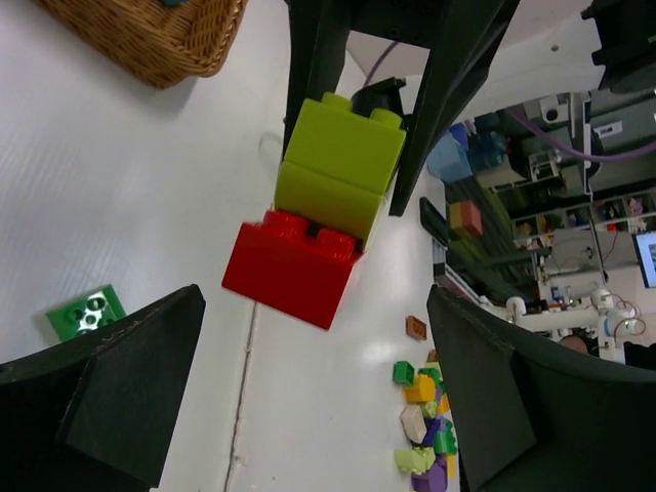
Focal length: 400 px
Euclidean distance, fingertips → the red lego near (293,271)? I need it in inches.
around 1.8 inches
